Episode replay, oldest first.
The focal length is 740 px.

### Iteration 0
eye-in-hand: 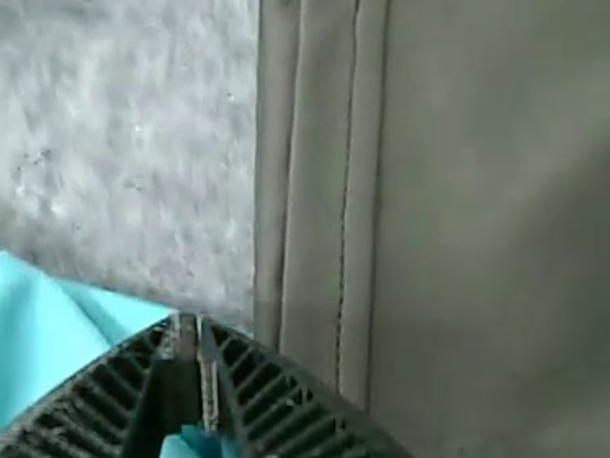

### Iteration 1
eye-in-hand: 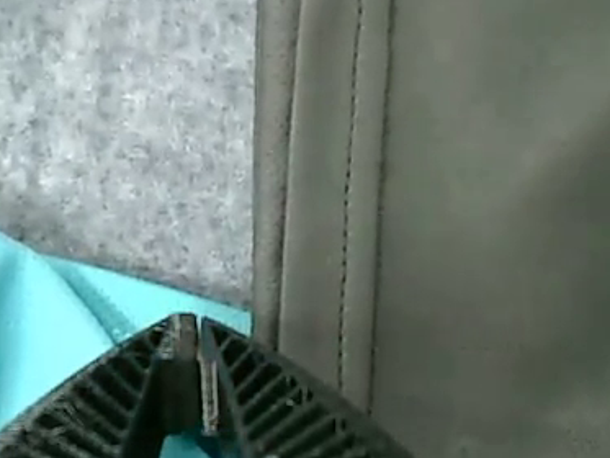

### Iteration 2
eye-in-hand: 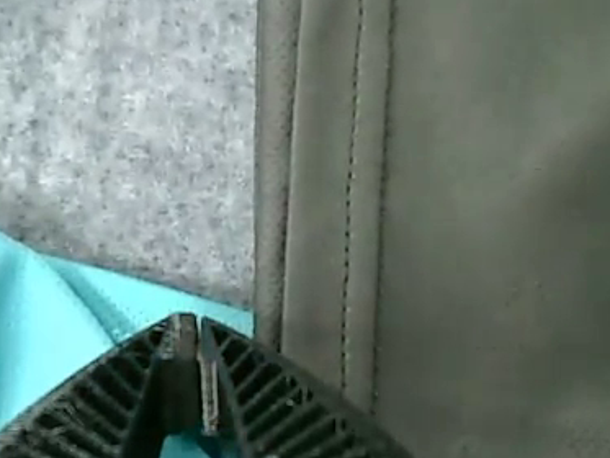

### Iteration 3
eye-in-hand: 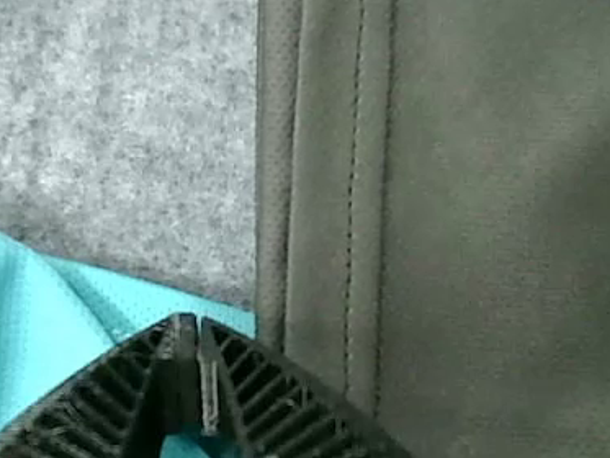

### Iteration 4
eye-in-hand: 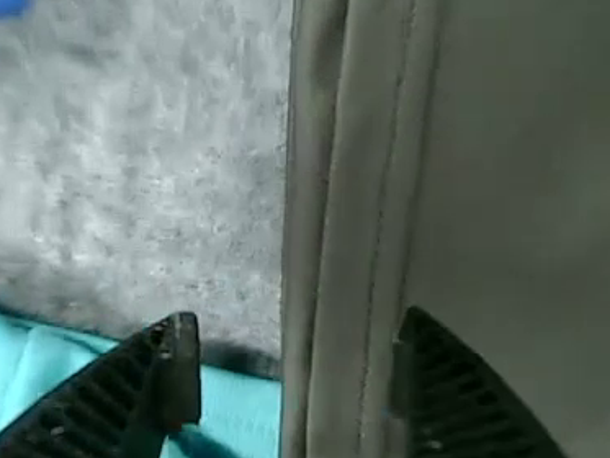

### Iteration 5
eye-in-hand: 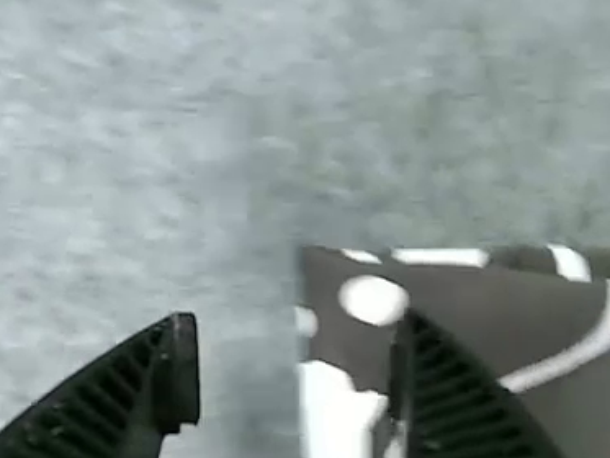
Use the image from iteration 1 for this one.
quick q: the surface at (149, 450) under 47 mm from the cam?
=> no
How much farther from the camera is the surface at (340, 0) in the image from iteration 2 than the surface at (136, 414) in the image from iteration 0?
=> 33 mm
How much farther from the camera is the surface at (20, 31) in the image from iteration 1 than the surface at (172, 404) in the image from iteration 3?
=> 22 mm
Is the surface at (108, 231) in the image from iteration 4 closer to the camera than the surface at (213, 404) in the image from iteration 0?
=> no
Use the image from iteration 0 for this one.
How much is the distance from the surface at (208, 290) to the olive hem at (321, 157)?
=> 33 mm
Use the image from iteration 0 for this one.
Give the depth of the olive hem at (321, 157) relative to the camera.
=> 140 mm
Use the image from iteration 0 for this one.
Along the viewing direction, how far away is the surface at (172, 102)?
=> 144 mm
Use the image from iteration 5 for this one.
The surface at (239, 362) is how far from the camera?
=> 180 mm
